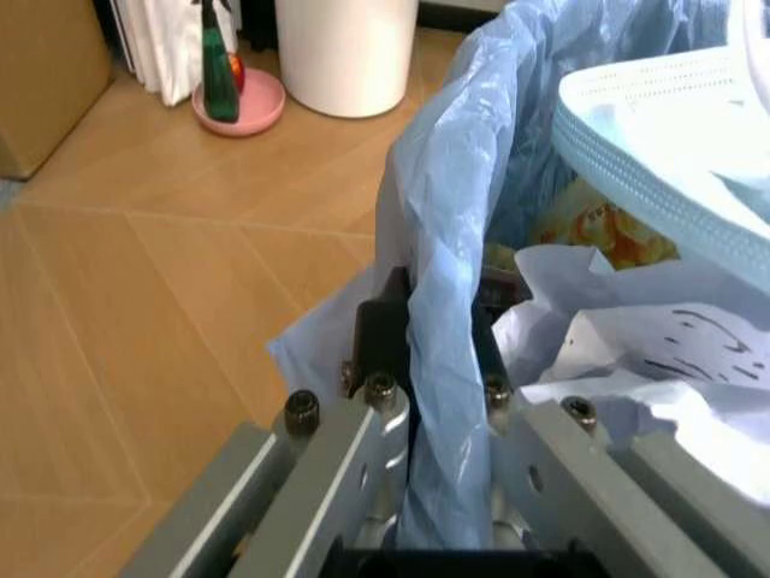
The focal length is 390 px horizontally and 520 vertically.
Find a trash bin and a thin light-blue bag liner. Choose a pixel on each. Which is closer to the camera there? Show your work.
Trash bin: at (345, 48), depth: about 85.4 cm
Thin light-blue bag liner: at (474, 169), depth: about 10.1 cm
Depths: 10.1 < 85.4
Closer: thin light-blue bag liner
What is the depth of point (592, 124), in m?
0.116
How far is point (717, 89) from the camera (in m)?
0.121
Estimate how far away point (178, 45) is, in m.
0.853
